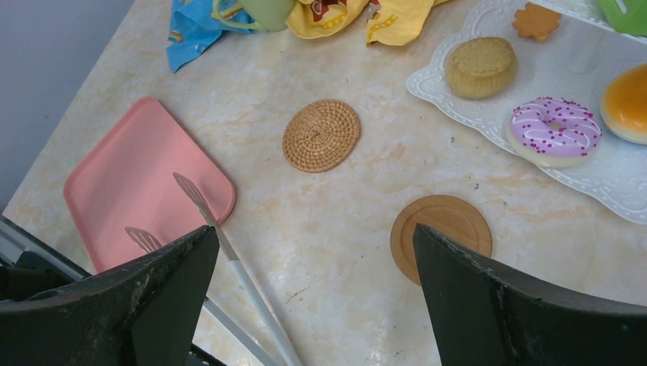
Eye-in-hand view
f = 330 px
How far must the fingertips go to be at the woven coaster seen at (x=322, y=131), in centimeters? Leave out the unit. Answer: 26.9
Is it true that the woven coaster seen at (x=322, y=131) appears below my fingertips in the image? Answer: No
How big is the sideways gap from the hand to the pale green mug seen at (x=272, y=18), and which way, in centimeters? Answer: 7.0 to the left
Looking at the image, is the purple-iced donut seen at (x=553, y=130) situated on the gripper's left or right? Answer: right
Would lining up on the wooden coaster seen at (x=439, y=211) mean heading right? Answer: Yes
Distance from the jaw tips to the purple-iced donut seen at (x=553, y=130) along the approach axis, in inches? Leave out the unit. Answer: 4.9
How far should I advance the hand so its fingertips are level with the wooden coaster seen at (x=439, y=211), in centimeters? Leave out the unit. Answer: 10.5
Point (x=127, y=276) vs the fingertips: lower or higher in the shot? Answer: Lower
